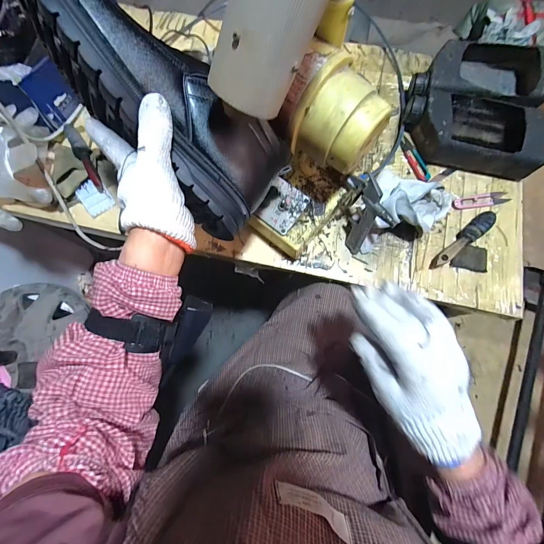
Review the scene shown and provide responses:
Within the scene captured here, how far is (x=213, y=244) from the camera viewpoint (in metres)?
0.495

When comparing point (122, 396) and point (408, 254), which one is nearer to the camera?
point (122, 396)

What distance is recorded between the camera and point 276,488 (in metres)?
0.217

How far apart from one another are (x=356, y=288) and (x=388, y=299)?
37 mm

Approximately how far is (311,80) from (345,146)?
0.077 metres

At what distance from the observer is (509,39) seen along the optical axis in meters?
0.829

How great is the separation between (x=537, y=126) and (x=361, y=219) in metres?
0.337

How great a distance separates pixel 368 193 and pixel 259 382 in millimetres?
320

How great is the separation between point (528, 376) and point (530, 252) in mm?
477

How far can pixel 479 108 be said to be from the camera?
0.517 metres

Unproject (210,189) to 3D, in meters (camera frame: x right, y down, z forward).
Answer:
(-0.062, -0.084, 0.293)

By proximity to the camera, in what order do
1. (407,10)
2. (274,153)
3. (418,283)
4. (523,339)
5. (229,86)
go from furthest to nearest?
1. (407,10)
2. (523,339)
3. (418,283)
4. (274,153)
5. (229,86)

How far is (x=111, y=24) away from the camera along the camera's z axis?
0.235m

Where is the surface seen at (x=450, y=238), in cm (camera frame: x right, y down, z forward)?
(30.4, -5.8, 49.5)

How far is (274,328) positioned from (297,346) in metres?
0.048

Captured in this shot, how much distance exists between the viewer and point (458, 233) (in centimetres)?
49.4

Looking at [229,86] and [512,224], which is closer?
[229,86]

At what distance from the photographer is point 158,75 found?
0.258 metres

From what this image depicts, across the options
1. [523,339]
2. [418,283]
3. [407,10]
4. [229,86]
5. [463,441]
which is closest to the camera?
[229,86]

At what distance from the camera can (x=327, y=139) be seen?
1.104 ft

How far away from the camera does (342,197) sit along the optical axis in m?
0.452

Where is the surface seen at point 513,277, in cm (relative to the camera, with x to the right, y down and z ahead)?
(39.6, 0.9, 47.6)
